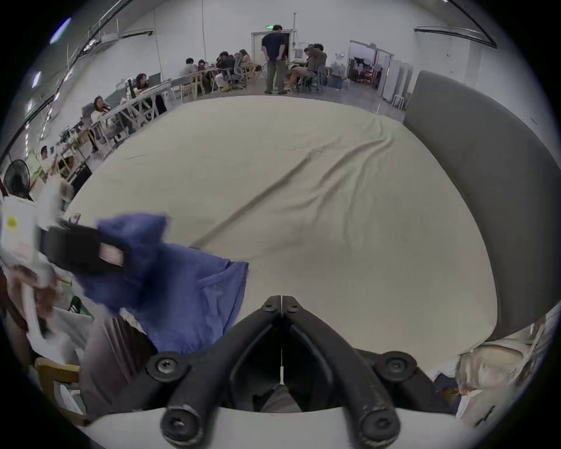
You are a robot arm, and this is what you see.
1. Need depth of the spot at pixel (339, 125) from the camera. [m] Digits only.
0.677
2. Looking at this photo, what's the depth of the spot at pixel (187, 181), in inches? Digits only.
16.5
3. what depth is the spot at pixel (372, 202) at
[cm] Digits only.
38.6
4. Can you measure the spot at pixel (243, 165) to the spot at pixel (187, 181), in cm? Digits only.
17.1
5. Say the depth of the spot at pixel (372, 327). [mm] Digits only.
221
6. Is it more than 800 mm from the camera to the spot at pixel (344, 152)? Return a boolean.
False
